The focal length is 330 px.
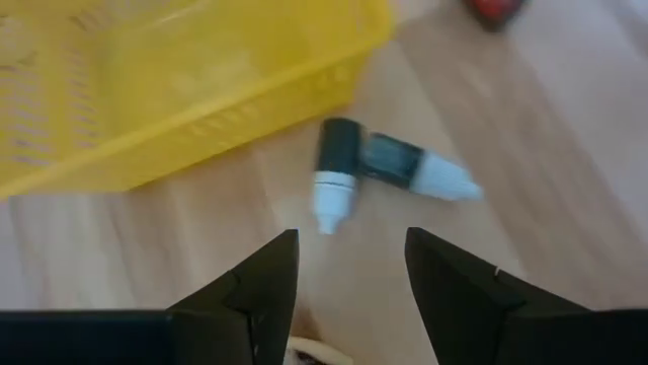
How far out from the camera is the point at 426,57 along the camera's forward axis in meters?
0.158

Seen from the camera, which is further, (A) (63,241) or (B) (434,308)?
(A) (63,241)

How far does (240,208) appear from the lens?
155mm

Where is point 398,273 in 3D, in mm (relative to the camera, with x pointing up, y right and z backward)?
(-37, 31, -139)

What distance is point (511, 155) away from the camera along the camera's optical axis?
143mm

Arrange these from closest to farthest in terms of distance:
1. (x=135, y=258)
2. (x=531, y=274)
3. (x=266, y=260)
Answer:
(x=266, y=260), (x=531, y=274), (x=135, y=258)

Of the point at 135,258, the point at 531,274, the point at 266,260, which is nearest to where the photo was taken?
the point at 266,260

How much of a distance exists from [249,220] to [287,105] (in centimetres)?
5.7

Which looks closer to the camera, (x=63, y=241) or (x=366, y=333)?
(x=366, y=333)

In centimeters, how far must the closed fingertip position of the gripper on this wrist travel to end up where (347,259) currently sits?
3.6

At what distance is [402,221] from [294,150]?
60 millimetres

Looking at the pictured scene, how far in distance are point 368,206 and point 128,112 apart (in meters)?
0.137

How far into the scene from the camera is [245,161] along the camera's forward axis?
0.525ft

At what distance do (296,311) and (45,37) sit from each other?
0.580 ft

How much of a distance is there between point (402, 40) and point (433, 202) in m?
0.082

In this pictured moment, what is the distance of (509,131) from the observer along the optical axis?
0.145 meters

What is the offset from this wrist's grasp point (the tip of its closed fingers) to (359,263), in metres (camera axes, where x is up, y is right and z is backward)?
(-0.014, 0.004, -0.033)

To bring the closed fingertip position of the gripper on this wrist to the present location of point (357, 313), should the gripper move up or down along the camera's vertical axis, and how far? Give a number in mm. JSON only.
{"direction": "down", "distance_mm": 35}

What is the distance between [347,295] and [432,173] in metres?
0.062

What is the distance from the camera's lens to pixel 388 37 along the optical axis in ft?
0.330

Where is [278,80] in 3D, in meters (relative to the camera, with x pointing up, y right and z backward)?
(0.033, -0.015, -0.103)

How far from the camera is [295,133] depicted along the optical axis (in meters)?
0.159

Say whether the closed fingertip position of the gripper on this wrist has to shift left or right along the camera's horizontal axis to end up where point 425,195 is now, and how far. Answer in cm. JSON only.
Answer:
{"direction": "right", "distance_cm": 3.4}

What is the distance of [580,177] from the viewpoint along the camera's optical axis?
5.39 inches

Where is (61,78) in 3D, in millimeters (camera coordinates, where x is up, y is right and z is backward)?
(51, -127, -155)

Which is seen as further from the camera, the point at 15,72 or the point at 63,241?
the point at 63,241

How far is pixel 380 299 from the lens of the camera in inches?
5.44
